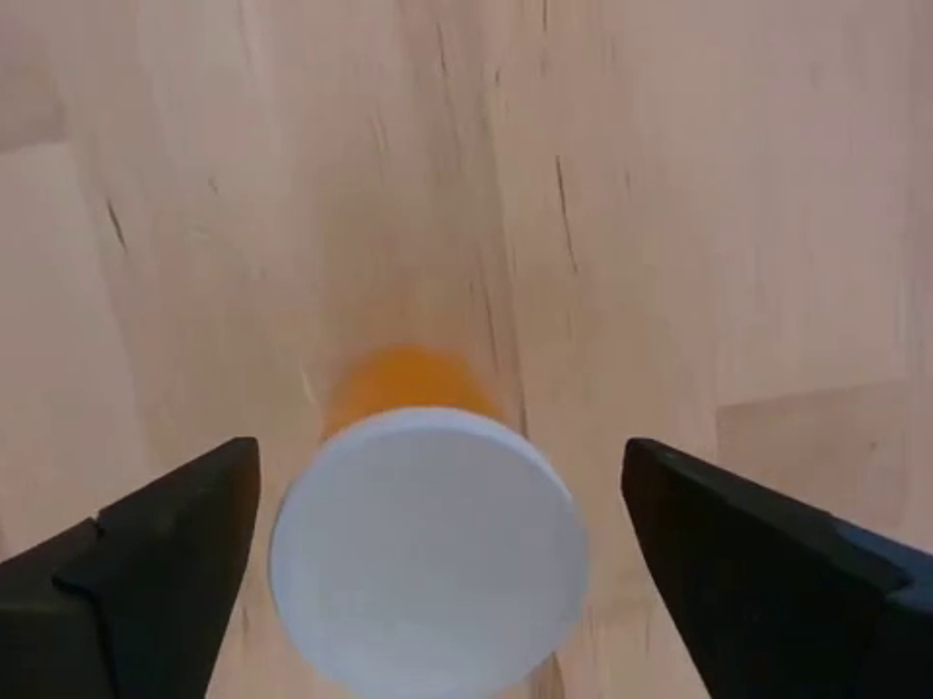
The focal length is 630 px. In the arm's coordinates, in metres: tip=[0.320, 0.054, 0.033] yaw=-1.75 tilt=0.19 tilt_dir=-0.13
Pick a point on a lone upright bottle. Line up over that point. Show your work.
Lone upright bottle: pixel (426, 525)
Spot straight below the gripper: (451, 461)
Gap right in the image ≈ -0.005 m
Gap up in the image ≈ 0.000 m
Image right, in the arm's axes = (cos(yaw), sin(yaw)) = (cos(-1.75), sin(-1.75)) = (-0.178, -0.984)
Image up, in the arm's axes = (-sin(yaw), cos(yaw)) = (0.984, -0.178)
Move = gap right × image right + gap up × image up = -0.005 × (-0.178, -0.984) + 0.000 × (0.984, -0.178) = (0.001, 0.005) m
New position = tip + move = (0.320, 0.054) + (0.001, 0.005) = (0.321, 0.059) m
Length of the move = √(0.001² + 0.005²) = 0.005 m
Lined up already (within 0.02 m)? 0.005 < 0.02, so yes
